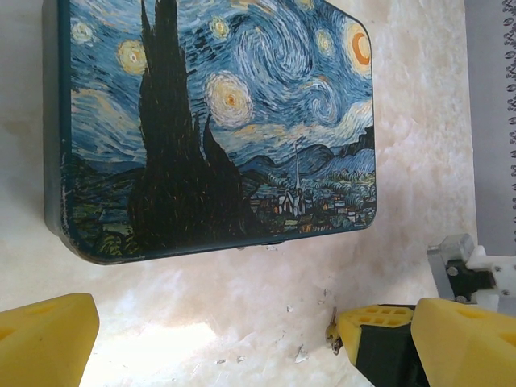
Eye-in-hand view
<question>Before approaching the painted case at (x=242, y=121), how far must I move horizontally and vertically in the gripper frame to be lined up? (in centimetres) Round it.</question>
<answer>left: 1 cm and up: 4 cm</answer>
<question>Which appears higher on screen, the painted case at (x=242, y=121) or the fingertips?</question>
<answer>the painted case at (x=242, y=121)</answer>
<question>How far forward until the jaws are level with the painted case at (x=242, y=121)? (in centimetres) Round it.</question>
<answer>about 7 cm</answer>
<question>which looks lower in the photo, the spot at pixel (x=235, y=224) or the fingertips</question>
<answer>the fingertips</answer>
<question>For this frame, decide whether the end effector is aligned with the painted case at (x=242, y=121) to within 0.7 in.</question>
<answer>no</answer>
